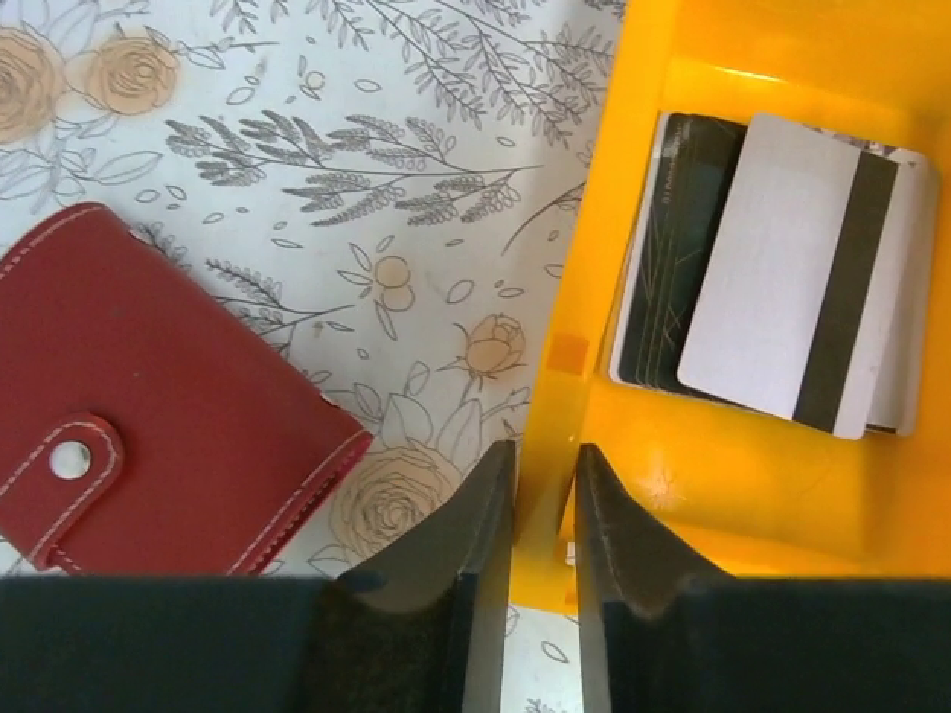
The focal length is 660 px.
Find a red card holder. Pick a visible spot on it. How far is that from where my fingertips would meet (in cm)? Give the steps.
Where the fingertips would meet: pixel (547, 455), depth ≈ 14.9 cm
Red card holder: pixel (147, 445), depth ≈ 16.9 cm
Forward = object depth - fingertip depth = 16.9 - 14.9 = 2.0 cm
Right of the fingertips ≈ -10.4 cm
Down from the fingertips ≈ 0.0 cm
Straight-line distance = √(forward² + right² + down²) = √(2.0² + (-10.4)² + 0.0²) = 10.6 cm
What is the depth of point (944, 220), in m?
0.190
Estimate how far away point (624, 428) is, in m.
0.191
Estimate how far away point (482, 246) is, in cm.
20.0
